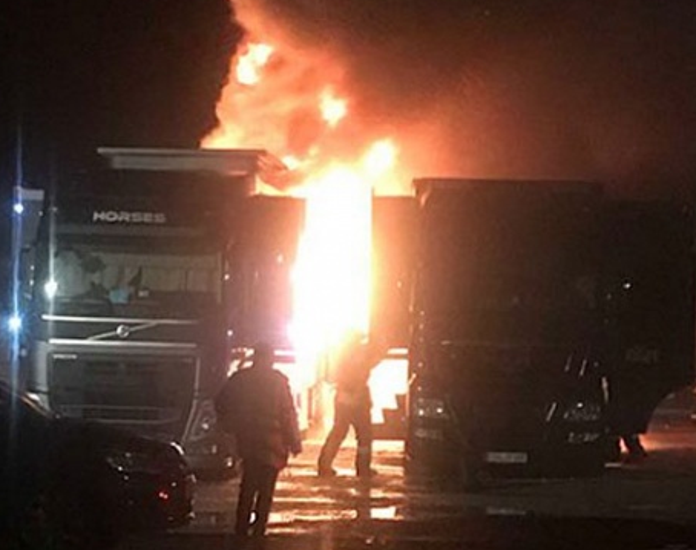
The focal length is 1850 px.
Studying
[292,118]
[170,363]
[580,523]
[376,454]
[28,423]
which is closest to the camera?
[28,423]

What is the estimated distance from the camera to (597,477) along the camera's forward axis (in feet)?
69.8

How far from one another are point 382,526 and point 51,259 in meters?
5.96

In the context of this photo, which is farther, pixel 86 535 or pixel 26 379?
pixel 26 379

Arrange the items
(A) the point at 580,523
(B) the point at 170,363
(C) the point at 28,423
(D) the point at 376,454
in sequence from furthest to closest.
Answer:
(D) the point at 376,454 > (B) the point at 170,363 > (A) the point at 580,523 > (C) the point at 28,423

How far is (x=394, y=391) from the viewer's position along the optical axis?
85.0 ft

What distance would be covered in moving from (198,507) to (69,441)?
4.90m

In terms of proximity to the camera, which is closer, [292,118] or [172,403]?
[172,403]

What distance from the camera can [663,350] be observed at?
22744 mm

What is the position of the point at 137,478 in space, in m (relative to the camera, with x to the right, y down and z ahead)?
(-1.50, 1.45, 13.19)

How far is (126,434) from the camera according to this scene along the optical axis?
13.6 meters

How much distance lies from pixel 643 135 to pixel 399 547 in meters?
27.2

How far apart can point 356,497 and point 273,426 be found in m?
4.67

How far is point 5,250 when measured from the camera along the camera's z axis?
21.0 meters

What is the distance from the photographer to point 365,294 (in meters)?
23.5

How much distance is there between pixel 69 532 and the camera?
12970 millimetres

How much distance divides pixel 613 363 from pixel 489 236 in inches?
82.5

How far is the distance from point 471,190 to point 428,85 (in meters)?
16.9

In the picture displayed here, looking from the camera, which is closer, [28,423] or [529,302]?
[28,423]

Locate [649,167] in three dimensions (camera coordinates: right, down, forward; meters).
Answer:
(6.51, -2.32, 40.07)

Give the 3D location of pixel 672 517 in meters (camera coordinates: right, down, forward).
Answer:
(3.00, 2.24, 17.17)

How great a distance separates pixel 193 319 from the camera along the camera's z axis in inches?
779

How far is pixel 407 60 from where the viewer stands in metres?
38.3
